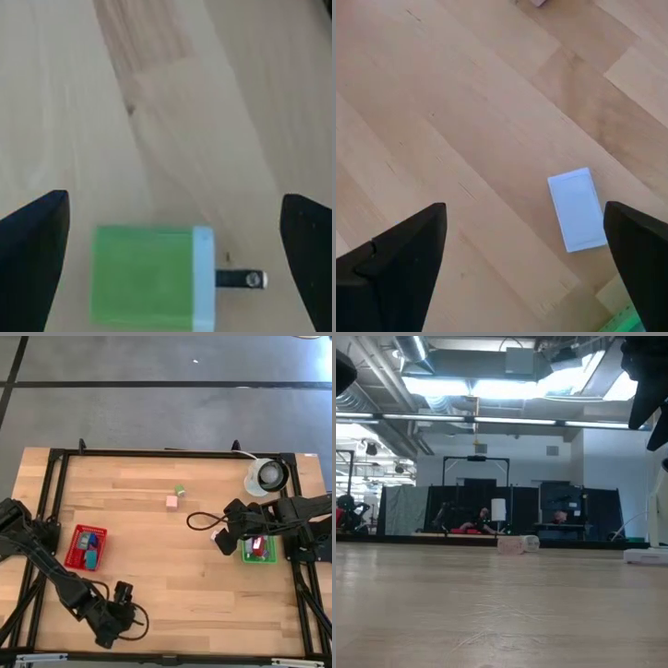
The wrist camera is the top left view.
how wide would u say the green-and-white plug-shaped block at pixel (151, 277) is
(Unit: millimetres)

Just about 42 mm.

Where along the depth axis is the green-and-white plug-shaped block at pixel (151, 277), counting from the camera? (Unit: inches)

Close to 5.5 in.

